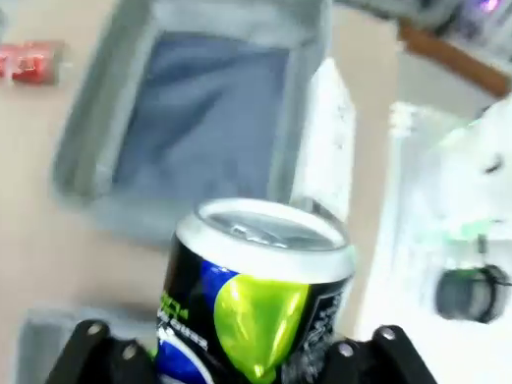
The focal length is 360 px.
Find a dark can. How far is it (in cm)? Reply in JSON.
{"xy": [252, 303], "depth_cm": 8.7}
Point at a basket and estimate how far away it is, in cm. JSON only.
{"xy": [95, 145], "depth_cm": 35.2}
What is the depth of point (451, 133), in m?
0.476
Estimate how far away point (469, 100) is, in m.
1.226
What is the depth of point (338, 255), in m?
0.096
